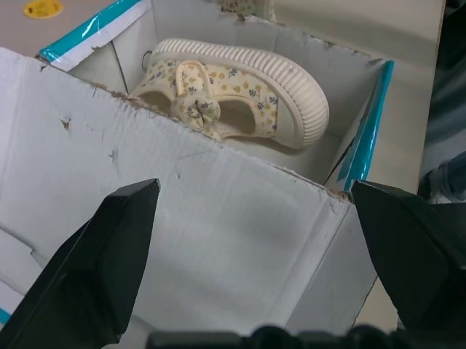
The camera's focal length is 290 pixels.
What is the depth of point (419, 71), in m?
0.343
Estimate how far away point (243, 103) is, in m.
0.220
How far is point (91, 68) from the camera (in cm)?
22.3
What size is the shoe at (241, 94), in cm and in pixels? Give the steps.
Actual size ≈ 15.6 cm
Opposite edges: (142, 81), (328, 106)
Apparent size = √((328 - 142)² + (106 - 81)²) = 188 px
